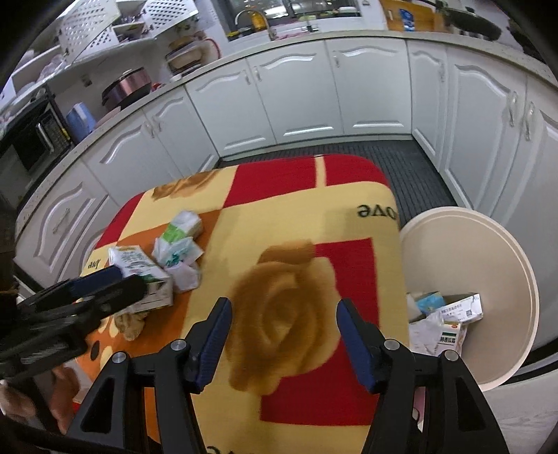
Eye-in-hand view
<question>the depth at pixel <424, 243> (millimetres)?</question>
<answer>Roughly 289 mm from the viewpoint.</answer>
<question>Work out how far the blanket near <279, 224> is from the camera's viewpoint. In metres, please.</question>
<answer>Around 0.231 m.</answer>
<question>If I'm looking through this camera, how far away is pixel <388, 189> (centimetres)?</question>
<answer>22.8 cm.</answer>
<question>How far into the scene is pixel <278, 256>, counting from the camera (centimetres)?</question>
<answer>Maybe 20.6 cm.</answer>
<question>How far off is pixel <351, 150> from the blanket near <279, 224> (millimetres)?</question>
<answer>My estimate is 1190 mm.</answer>
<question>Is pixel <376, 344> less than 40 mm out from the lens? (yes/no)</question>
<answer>no</answer>
